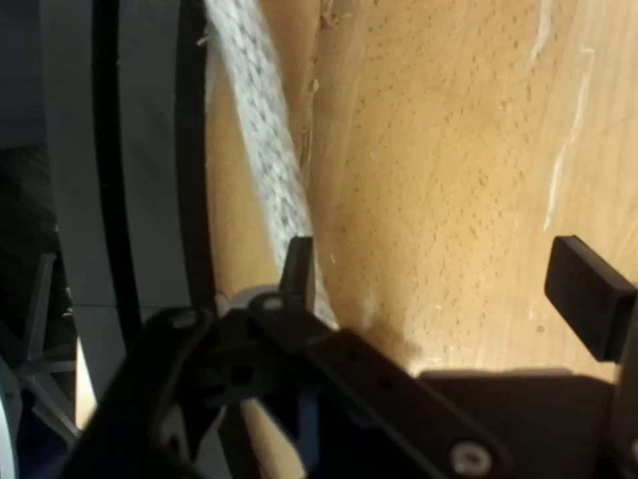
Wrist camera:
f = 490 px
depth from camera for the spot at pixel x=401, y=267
9.7 in
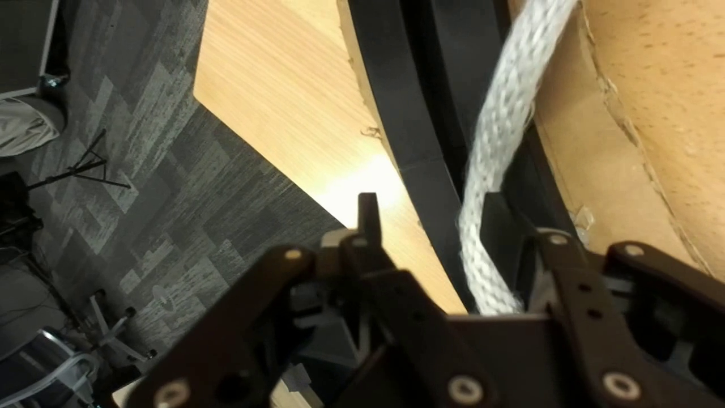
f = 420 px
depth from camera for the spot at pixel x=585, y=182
7.3 in
